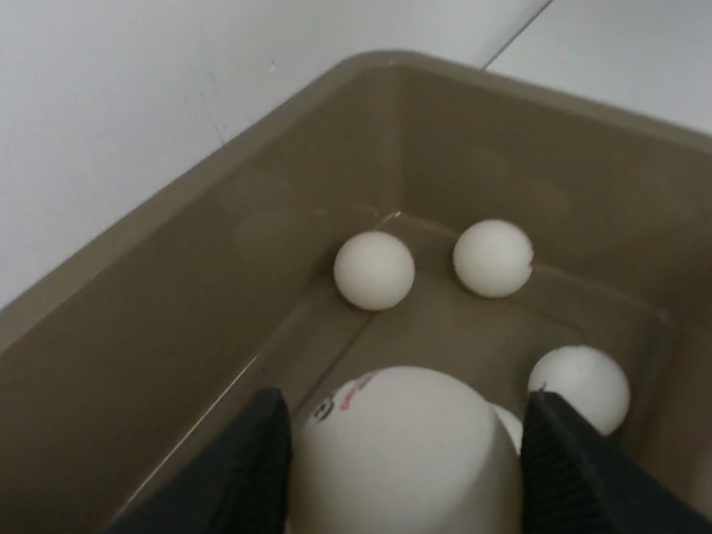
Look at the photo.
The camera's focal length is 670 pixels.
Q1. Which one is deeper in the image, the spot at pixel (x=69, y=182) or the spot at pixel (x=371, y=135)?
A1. the spot at pixel (x=371, y=135)

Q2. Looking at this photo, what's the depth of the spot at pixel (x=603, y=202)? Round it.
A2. approx. 33 centimetres

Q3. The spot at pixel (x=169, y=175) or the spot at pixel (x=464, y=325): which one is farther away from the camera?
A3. the spot at pixel (x=464, y=325)

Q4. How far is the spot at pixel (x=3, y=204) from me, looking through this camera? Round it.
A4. approx. 21 centimetres

